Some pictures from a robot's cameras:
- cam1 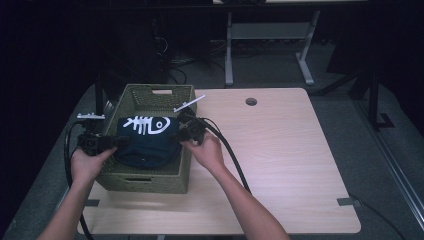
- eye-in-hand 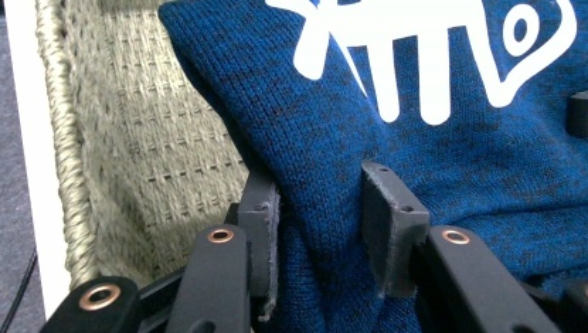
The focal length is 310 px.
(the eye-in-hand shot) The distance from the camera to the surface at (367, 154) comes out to 10.4cm.
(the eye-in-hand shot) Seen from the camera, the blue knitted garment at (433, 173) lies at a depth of 13.1cm.
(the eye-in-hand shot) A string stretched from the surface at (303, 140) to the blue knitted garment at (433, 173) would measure 7.4cm.
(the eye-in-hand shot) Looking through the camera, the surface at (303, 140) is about 8.4cm away.
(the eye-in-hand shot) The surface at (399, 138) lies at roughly 12.6cm from the camera.
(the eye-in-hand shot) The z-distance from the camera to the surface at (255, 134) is 8.4cm.
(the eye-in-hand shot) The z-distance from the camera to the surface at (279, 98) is 8.3cm.
